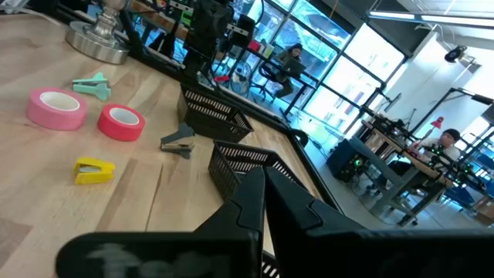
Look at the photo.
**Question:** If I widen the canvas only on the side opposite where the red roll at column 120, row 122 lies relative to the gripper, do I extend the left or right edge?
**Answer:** right

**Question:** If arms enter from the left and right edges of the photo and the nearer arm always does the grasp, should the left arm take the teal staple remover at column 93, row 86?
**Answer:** yes

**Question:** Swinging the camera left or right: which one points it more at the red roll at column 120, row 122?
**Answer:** left

